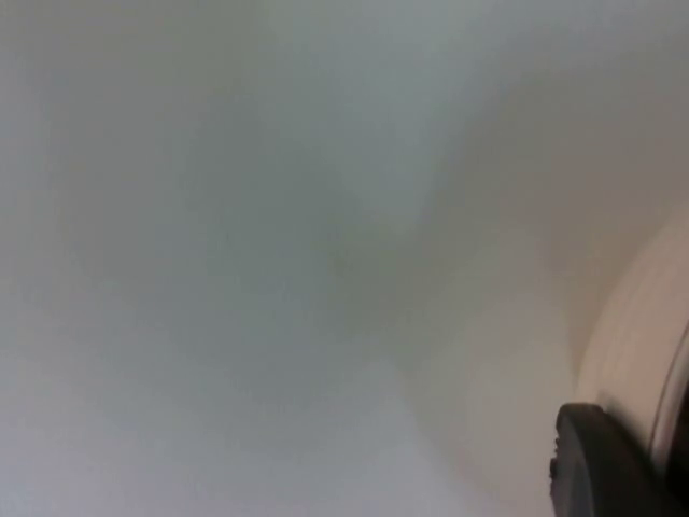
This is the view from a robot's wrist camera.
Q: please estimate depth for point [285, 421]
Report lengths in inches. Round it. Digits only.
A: 6
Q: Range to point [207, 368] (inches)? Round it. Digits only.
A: 6
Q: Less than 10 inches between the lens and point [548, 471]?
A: yes
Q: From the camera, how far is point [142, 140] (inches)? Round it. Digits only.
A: 6
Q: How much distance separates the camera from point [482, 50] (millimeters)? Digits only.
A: 151
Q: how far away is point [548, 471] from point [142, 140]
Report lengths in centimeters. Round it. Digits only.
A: 13
